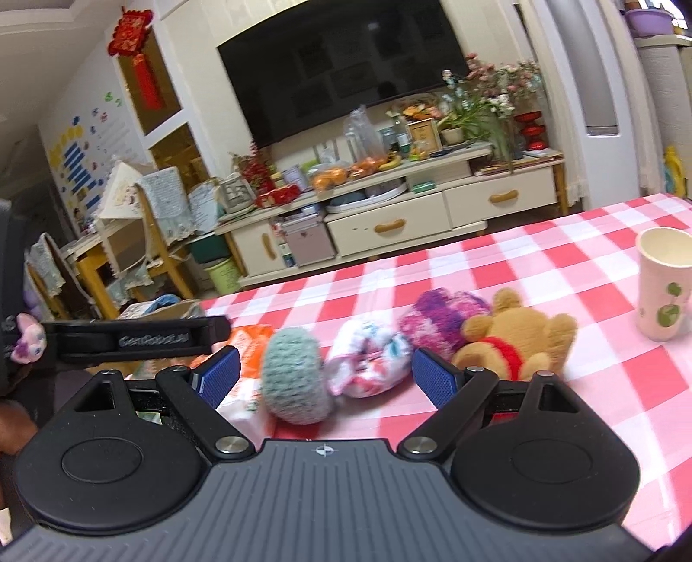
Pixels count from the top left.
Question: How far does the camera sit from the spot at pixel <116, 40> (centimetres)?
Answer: 133.3

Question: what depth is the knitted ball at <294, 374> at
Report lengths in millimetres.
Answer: 231

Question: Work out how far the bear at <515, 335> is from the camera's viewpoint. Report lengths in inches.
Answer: 7.5

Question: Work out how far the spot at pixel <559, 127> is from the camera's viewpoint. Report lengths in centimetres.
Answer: 92.3

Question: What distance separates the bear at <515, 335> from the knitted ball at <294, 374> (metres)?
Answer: 0.159

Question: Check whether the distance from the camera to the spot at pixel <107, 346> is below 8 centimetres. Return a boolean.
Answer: False

